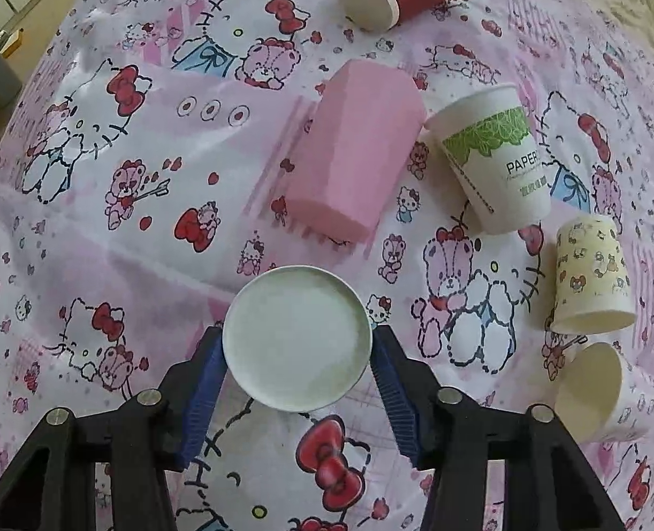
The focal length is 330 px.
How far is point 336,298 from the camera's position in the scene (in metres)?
0.118

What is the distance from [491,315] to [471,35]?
28.0 centimetres

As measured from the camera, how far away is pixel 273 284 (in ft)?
0.383

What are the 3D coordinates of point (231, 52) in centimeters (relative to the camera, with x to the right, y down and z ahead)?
(-7.6, -17.8, 22.4)

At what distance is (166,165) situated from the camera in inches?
7.93

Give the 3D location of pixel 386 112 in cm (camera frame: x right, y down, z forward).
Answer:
(3.4, -8.3, 16.4)

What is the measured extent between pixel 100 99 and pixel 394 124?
229 mm

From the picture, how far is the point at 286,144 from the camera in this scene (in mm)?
211

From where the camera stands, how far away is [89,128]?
0.192 m

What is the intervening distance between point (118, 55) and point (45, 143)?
10.1cm

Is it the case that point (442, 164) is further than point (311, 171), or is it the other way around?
point (442, 164)

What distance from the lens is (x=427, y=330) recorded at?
192 millimetres

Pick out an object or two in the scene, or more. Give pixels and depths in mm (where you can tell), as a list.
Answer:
- white paper cup (298, 339): 113 mm
- yellow printed cup (590, 275)
- green band (491, 135)
- pink cup (354, 157): 159 mm

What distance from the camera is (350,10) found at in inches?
9.27

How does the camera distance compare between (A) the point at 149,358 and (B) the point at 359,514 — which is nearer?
(B) the point at 359,514

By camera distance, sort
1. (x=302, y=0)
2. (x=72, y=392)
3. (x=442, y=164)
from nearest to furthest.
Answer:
(x=72, y=392)
(x=442, y=164)
(x=302, y=0)

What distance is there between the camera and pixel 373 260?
0.201 m

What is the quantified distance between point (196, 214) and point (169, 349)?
87 mm
